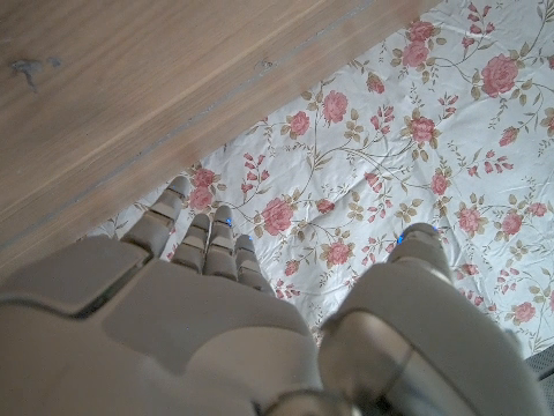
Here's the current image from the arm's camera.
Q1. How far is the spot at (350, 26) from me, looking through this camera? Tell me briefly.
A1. Roughly 39.4 cm.

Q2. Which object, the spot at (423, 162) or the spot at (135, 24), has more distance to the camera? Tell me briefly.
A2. The spot at (423, 162) lies farther out.

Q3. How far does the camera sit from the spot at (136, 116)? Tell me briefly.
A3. It's 24.0 cm away.

